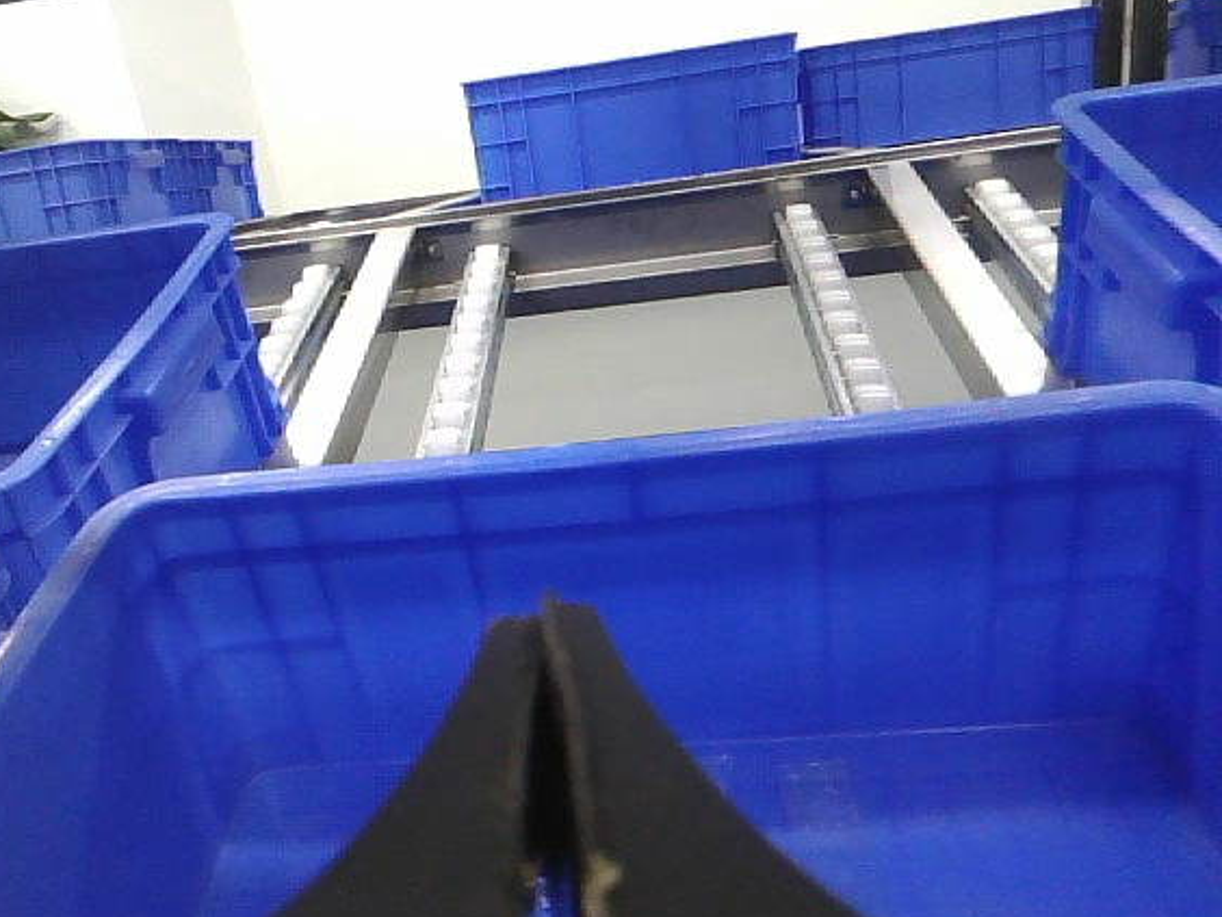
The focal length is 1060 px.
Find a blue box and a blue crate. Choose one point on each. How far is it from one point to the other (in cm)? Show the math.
Blue box: pixel (945, 83), depth ≈ 166.1 cm
Blue crate: pixel (690, 111), depth ≈ 139.5 cm
Offset across the image ≈ 45.0 cm
Depth offset = 166.1 - 139.5 = 26.6 cm
Distance = √(offset across the image² + depth offset²) = √(45.0² + 26.6²) = 52.3 cm
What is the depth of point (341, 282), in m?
1.073
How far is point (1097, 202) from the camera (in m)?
0.577
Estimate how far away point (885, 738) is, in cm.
46.9
